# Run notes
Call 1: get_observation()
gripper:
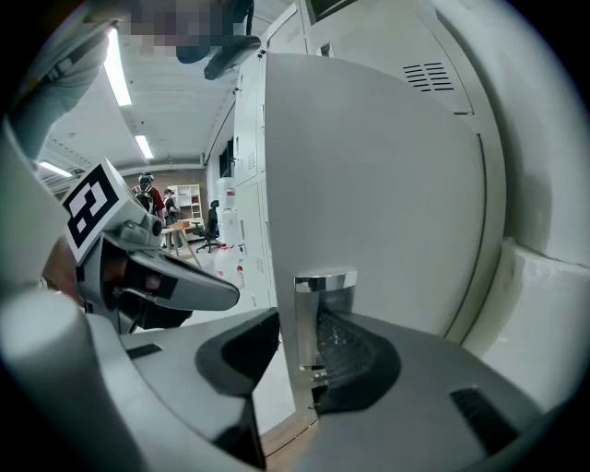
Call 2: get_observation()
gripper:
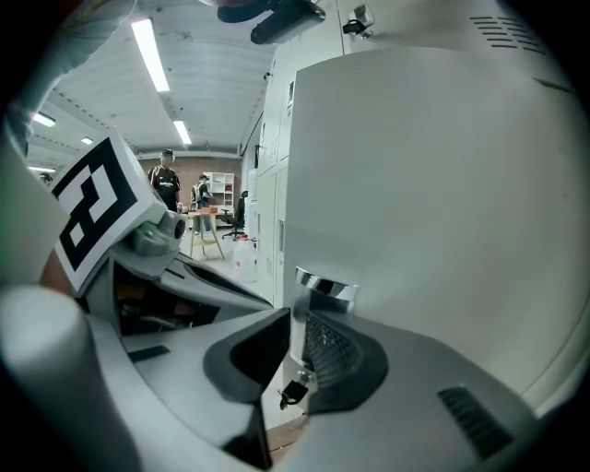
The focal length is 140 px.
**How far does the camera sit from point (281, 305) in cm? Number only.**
46

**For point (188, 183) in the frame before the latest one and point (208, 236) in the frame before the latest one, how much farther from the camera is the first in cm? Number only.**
48

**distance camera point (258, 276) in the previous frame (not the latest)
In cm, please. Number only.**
64

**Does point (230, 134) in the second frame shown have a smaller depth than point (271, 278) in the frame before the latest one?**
no

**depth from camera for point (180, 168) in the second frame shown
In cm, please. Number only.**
352

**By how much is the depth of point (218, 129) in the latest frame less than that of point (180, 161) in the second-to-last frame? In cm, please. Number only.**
43

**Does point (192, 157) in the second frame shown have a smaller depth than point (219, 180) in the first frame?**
no

